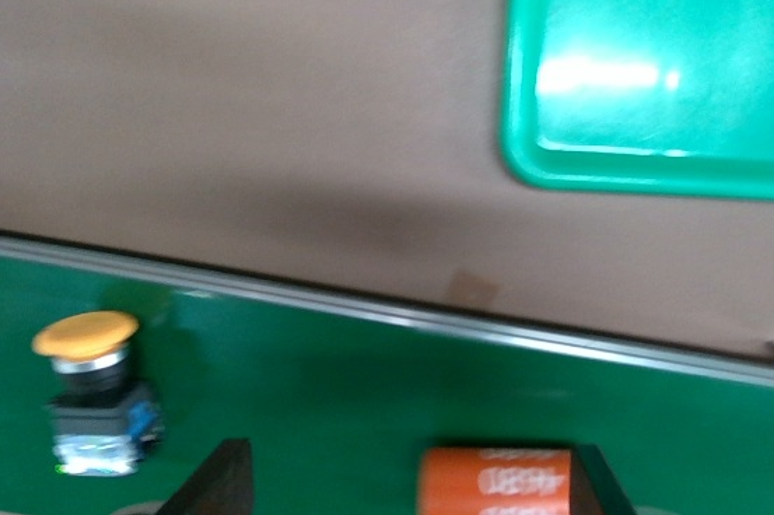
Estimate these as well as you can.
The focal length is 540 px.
1. Quick one: is the yellow button at x=91, y=392 leftward of the tool tip?
a: Yes
b: No
a
2. How much approach distance remains between the fingertips and the yellow button at x=91, y=392?
a: 99mm
b: 157mm
c: 248mm
d: 394mm
a
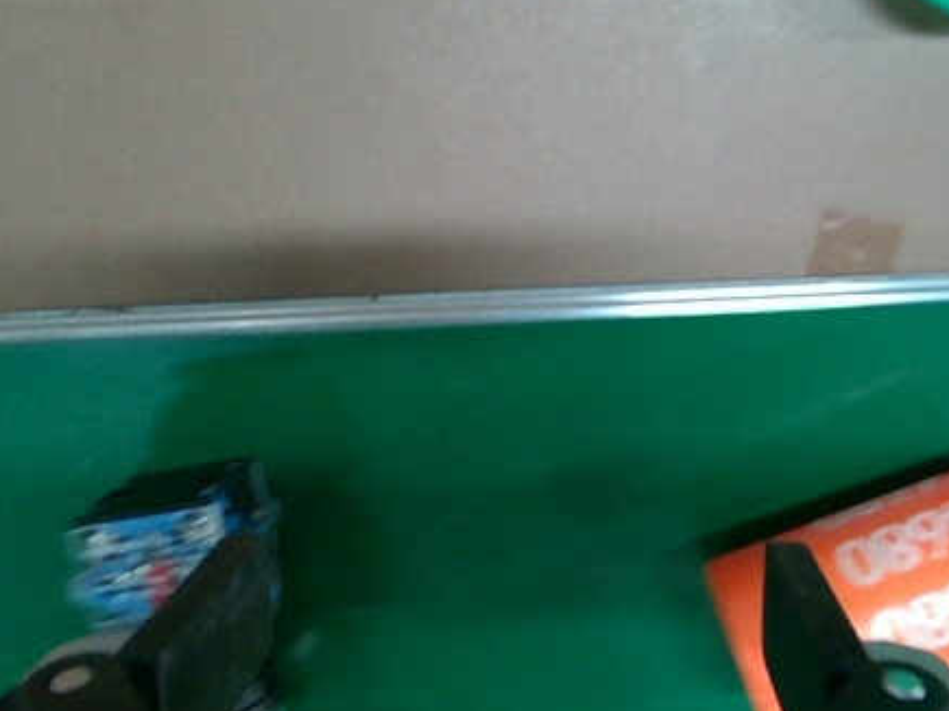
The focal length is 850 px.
3. Quick one: is the orange cylinder at x=923, y=585 leftward of the tool tip?
a: Yes
b: No
b
4. How much approach distance remains between the fingertips and the orange cylinder at x=923, y=585?
a: 28mm
b: 57mm
a
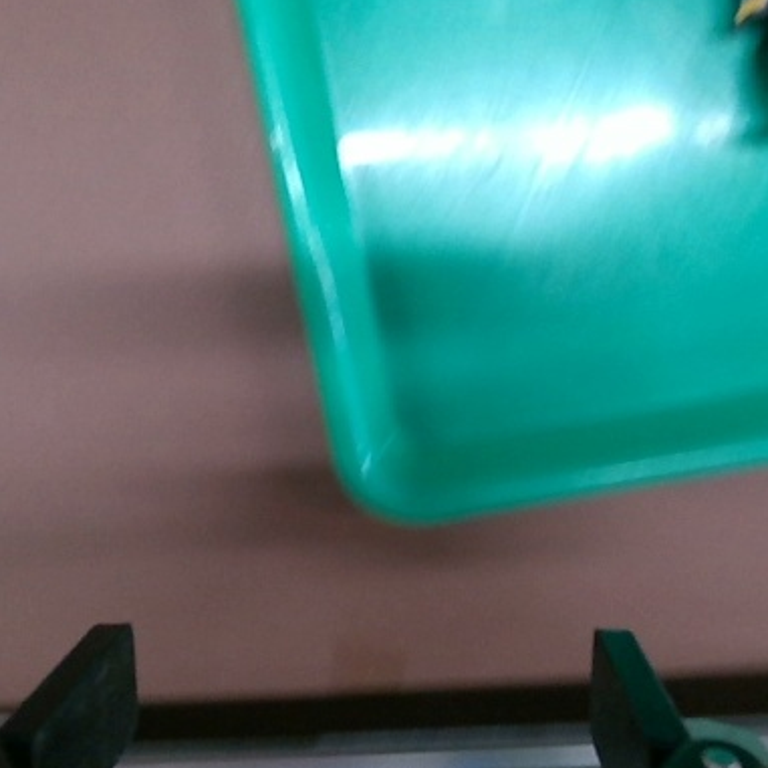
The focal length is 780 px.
5. Quick one: is the green tray at x=579, y=283 leftward of the tool tip?
a: No
b: Yes
a
6. How much approach distance remains between the fingertips and the green tray at x=579, y=283?
a: 218mm
b: 127mm
b
